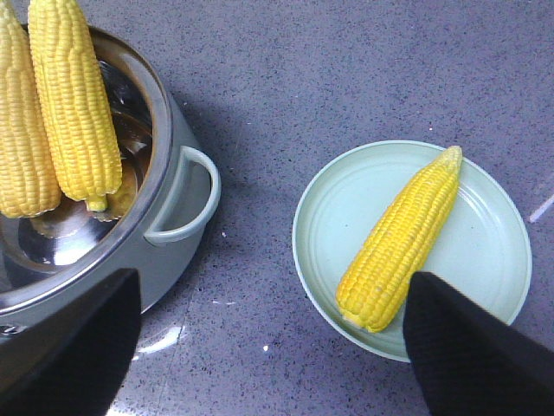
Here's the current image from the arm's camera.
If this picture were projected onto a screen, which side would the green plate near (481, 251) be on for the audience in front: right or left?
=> right
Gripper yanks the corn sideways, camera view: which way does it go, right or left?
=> left
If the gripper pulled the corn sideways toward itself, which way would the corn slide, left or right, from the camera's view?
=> left
